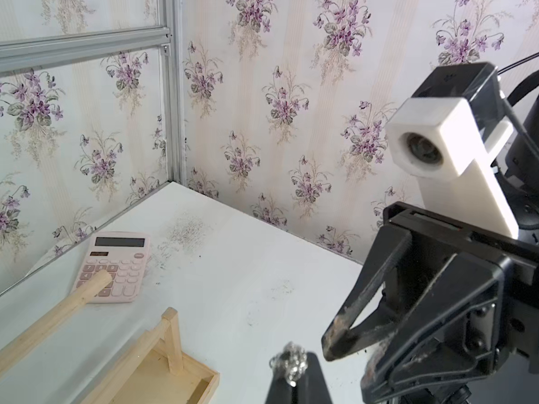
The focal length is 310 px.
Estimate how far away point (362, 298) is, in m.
0.17
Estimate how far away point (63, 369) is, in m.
0.49
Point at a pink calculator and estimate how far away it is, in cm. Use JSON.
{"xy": [118, 251], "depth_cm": 65.3}
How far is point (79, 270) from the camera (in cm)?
61.4
